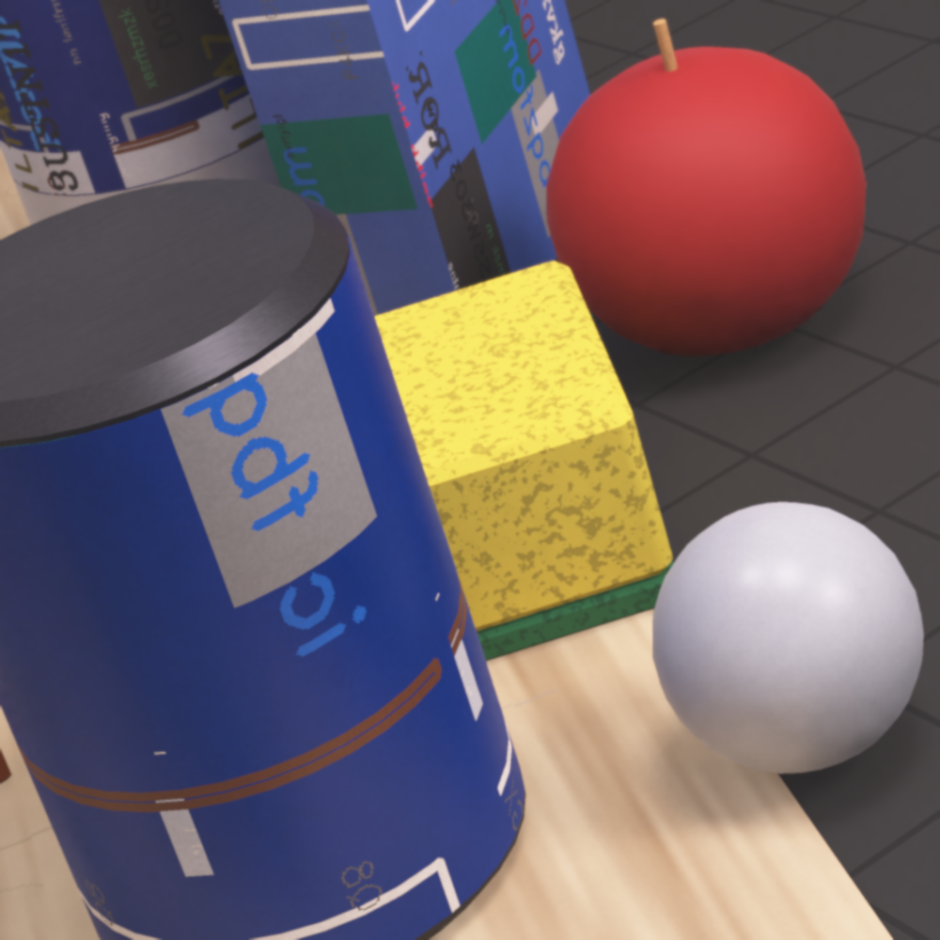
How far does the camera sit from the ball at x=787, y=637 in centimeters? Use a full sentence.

The ball at x=787, y=637 is at a depth of 44.3 centimetres.

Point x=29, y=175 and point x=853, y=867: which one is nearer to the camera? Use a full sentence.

From the camera's viewpoint, the closer of point x=29, y=175 and point x=853, y=867 is point x=853, y=867.

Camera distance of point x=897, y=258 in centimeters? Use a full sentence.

Point x=897, y=258 has a depth from the camera of 61.6 centimetres.

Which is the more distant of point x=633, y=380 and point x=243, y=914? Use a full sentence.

Of the pair point x=633, y=380 and point x=243, y=914, the one farther out is point x=633, y=380.

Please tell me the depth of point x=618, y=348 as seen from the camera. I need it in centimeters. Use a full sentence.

The image puts point x=618, y=348 at a depth of 61.5 centimetres.

